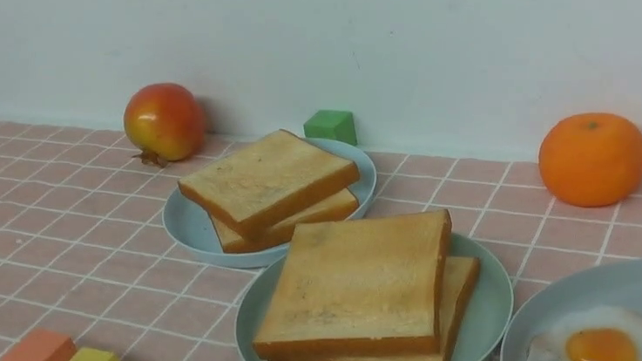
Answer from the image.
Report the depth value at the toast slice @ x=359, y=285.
It's 50.4 centimeters away.
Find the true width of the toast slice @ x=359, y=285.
11.2 centimeters wide.
